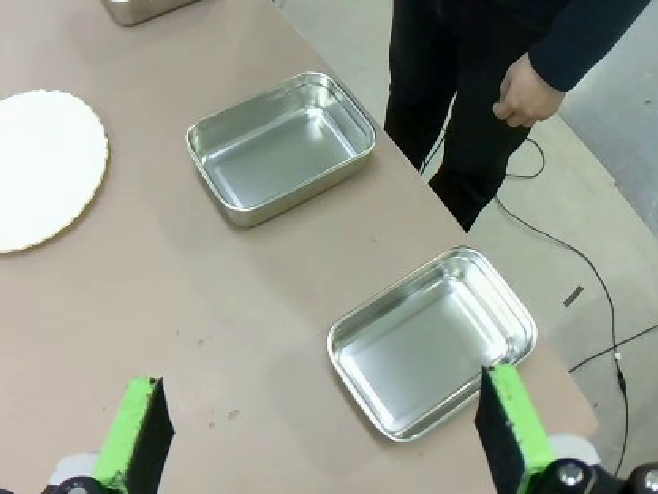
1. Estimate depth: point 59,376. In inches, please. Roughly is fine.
Maybe 20 inches.
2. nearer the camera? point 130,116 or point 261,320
Closer: point 261,320
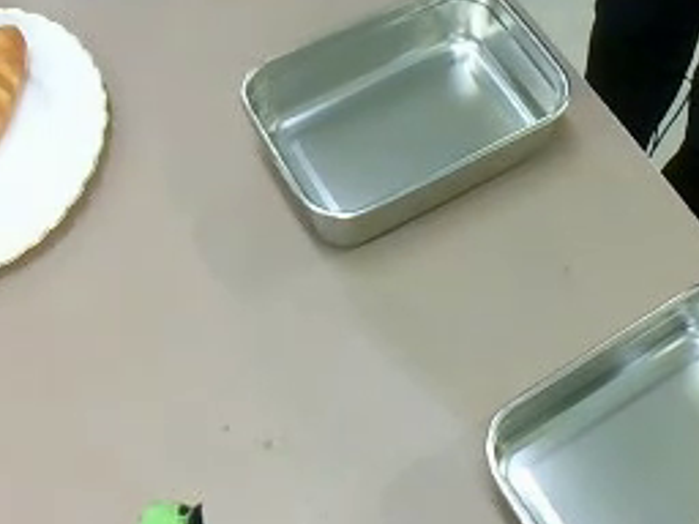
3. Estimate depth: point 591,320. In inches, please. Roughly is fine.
Maybe 23 inches.
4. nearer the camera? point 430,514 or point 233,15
Closer: point 430,514
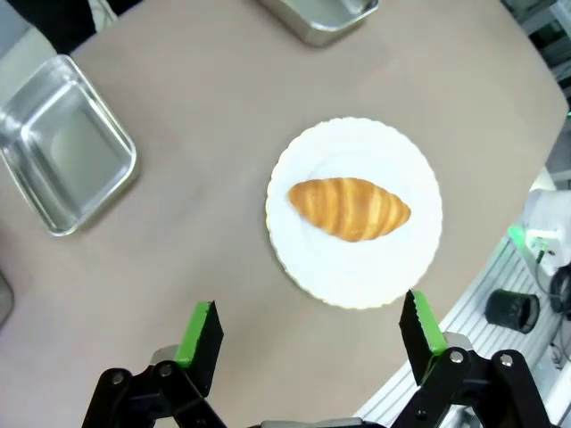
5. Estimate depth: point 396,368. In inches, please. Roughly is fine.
Maybe 15 inches.
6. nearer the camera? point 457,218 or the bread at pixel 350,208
Closer: the bread at pixel 350,208
